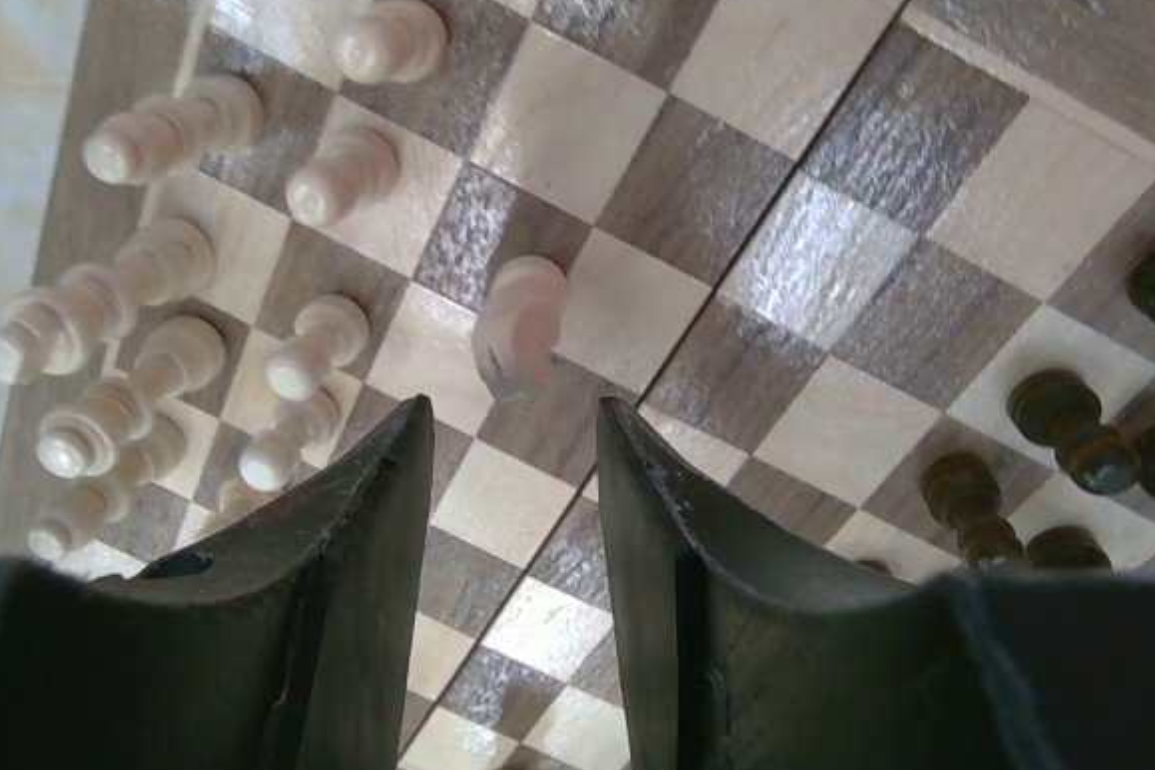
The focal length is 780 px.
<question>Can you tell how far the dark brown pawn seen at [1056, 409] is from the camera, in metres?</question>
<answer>0.157 metres</answer>
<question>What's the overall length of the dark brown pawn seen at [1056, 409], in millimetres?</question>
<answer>28 millimetres</answer>
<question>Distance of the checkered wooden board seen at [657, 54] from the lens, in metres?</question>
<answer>0.148 metres</answer>
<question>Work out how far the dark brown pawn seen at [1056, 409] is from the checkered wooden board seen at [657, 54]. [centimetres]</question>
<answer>10.8 centimetres</answer>
